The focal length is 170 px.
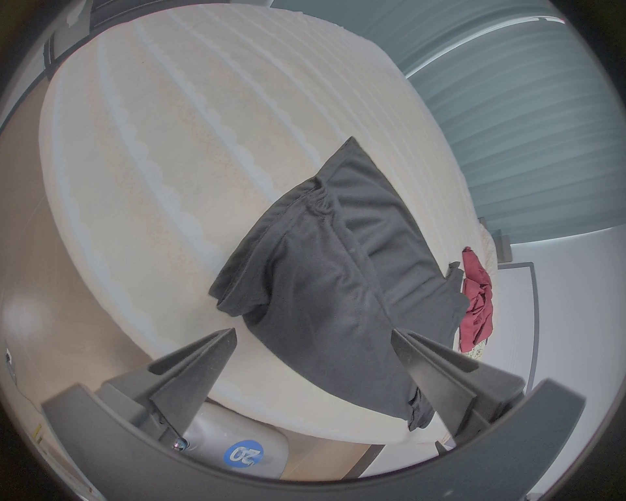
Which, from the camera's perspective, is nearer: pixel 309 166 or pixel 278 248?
pixel 278 248

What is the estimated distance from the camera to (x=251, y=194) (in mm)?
142

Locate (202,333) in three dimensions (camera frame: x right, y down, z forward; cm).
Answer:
(-8.4, 6.4, 10.8)

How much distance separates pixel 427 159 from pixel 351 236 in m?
0.480

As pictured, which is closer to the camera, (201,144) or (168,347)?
(168,347)

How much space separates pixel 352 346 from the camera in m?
0.174

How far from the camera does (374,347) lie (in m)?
0.193

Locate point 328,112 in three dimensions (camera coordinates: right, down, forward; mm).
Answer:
(25, -208, 212)

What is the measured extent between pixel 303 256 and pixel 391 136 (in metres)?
0.353

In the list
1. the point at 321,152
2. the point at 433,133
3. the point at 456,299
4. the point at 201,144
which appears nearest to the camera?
the point at 201,144

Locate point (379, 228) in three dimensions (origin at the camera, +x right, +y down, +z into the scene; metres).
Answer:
(0.093, -0.030, 0.222)

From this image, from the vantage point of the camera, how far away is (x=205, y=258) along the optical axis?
0.117 m

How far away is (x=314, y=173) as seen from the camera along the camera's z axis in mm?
182

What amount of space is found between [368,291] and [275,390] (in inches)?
5.77

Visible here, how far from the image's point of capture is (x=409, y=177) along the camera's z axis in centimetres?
32.0

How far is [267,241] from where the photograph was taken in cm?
14.1

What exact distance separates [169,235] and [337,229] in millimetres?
156

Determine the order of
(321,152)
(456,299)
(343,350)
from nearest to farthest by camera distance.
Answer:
(343,350)
(321,152)
(456,299)

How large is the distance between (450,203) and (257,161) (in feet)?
2.175

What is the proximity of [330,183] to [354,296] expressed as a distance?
0.433ft

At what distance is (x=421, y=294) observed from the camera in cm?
27.3

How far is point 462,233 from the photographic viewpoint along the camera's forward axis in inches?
21.74

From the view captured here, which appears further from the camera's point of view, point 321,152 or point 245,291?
point 321,152
